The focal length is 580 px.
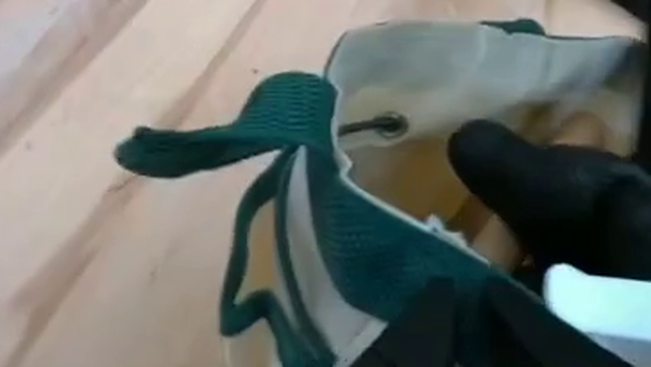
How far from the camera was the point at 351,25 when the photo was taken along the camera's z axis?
0.357 metres

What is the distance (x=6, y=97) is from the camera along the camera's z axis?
0.250 meters

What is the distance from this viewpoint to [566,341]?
7.3cm

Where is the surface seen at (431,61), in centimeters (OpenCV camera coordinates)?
(3.0, -3.3, 15.8)

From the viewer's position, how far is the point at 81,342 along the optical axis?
0.684 ft

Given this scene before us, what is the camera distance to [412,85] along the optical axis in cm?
15.8

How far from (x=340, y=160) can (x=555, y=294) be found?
0.049 meters

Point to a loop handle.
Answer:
[219, 144]

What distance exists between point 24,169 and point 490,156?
0.589 feet

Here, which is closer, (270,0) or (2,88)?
(2,88)

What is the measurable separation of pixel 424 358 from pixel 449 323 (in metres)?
0.013

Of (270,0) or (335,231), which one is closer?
(335,231)

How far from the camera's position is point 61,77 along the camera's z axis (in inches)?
10.39

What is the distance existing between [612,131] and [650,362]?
0.090 metres

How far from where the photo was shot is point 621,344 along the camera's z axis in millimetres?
102

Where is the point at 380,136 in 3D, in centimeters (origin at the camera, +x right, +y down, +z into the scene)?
(1.5, -1.3, 15.8)

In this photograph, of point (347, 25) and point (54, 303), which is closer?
point (54, 303)

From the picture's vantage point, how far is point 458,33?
0.518 ft
